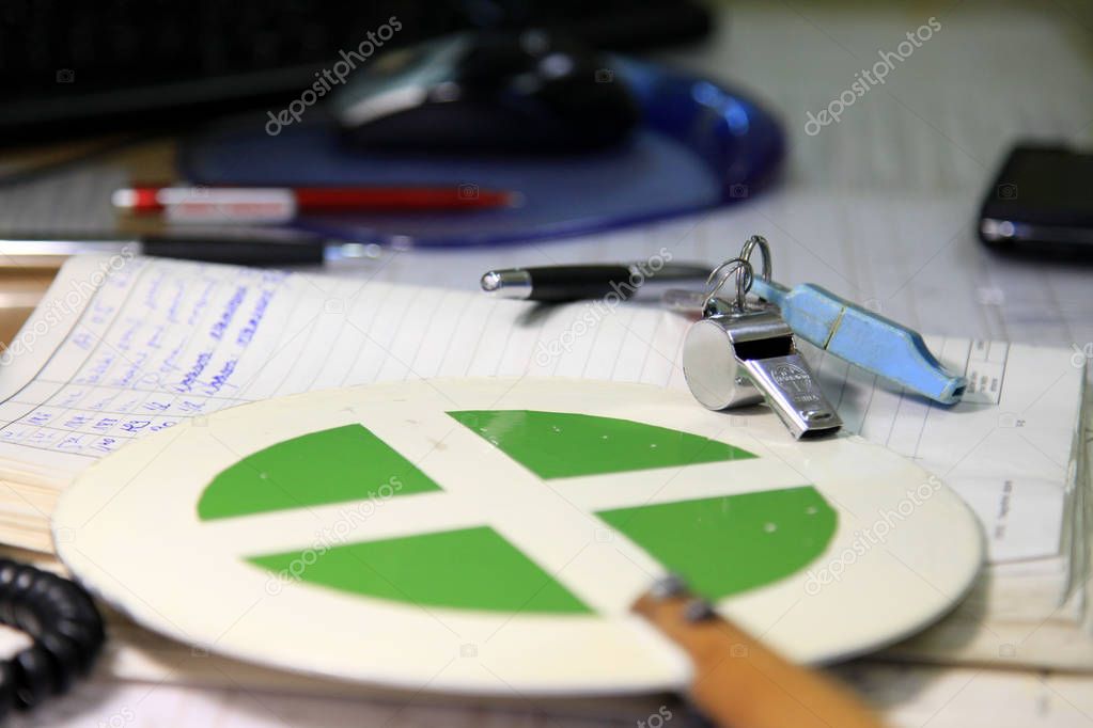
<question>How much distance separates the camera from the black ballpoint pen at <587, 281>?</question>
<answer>about 20.4 in</answer>
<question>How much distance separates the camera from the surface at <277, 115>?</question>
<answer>about 28.7 in</answer>
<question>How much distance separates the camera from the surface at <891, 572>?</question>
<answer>about 15.9 in</answer>
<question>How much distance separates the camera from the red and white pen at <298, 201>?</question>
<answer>about 24.6 in</answer>
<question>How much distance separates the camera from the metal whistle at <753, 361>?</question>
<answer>about 17.9 in</answer>
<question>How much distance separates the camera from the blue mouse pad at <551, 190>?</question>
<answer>about 25.8 in</answer>
